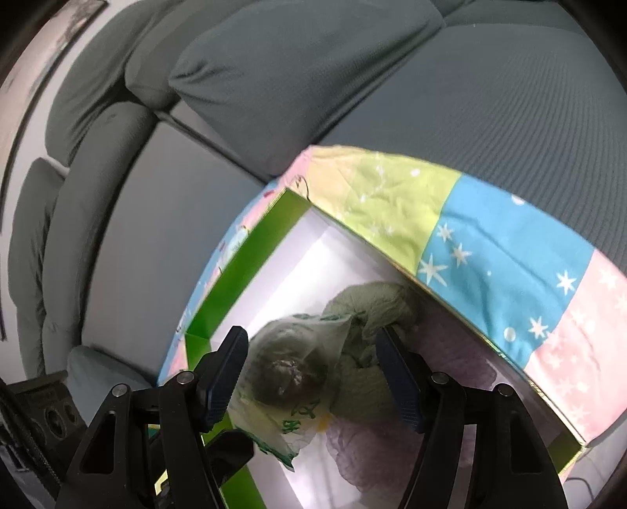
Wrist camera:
Pixel [231, 447] is how far from the camera?
Around 8.2 cm.
I need to know: is pixel [471, 128] over 9.9 cm from the camera?
Yes.
Check whether the distance from the camera to pixel [200, 147] exceeds 20 cm.
Yes.
